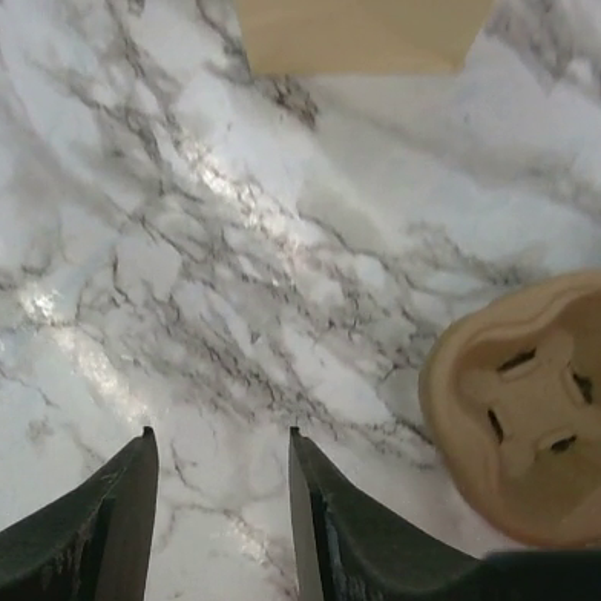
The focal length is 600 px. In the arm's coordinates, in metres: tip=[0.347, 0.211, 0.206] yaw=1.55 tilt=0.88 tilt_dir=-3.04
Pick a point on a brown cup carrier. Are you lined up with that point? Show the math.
Brown cup carrier: at (577, 399)
Where the gripper would land if lowered vertically: (284, 405)
Offset right in the image ~ 0.142 m
Offset up in the image ~ 0.004 m
Image right, in the arm's axes = (cos(yaw), sin(yaw)) = (cos(1.55), sin(1.55)) = (0.021, 1.000)
Image up, in the arm's axes = (-sin(yaw), cos(yaw)) = (-1.000, 0.021)
Move = offset right * image right + offset up * image up = 0.142 * (0.021, 1.000) + 0.004 * (-1.000, 0.021) = (-0.001, 0.142) m
New position = tip + move = (0.347, 0.211) + (-0.001, 0.142) = (0.346, 0.353) m
Distance to move = sqrt((-0.001)**2 + 0.142**2) = 0.142 m
Lined up (within 0.02 m)? 0.142 >= 0.02, so no
